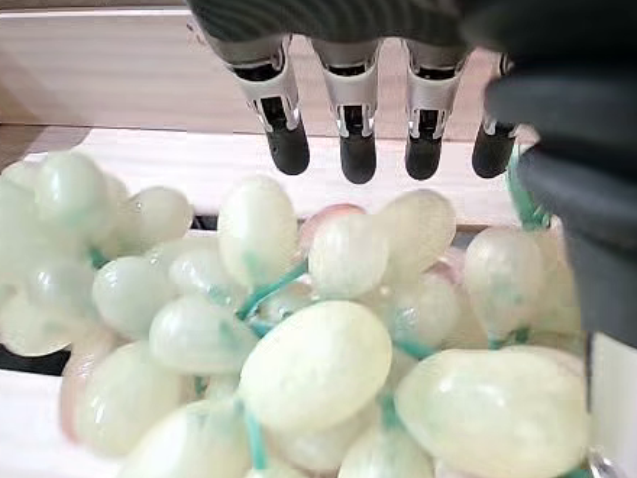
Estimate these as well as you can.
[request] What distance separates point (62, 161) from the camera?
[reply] 15.8 cm
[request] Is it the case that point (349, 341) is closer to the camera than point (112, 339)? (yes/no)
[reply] yes
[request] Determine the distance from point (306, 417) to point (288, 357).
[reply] 1.3 cm
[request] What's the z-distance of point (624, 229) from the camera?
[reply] 4.7 cm
